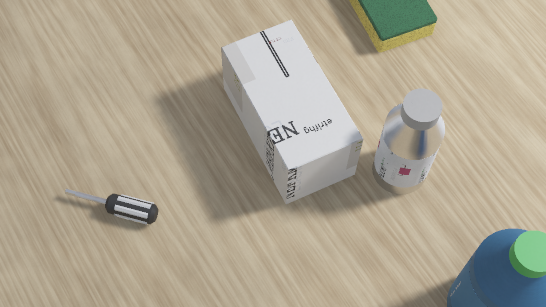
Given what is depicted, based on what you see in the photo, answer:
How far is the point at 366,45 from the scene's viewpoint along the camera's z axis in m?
0.784

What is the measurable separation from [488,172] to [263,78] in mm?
219

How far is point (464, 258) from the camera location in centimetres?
68.5

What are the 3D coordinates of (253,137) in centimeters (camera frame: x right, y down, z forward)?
(-1.8, -1.4, 72.1)

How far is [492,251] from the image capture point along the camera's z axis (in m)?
0.578

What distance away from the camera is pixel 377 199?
0.709m

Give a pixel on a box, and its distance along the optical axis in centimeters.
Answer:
[290, 111], 67.0 centimeters

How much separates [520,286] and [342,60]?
0.986 feet

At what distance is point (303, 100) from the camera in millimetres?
675

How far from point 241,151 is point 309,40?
13.8cm

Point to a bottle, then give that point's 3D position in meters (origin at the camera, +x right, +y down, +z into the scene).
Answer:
(506, 285), at (0.163, 0.092, 0.565)

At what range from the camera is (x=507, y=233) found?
0.589 m

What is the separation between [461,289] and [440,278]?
0.058 m

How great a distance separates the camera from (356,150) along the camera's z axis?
673 mm

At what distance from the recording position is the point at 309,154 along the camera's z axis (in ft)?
2.137

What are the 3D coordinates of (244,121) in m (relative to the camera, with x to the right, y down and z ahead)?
(-0.026, -0.029, 0.730)
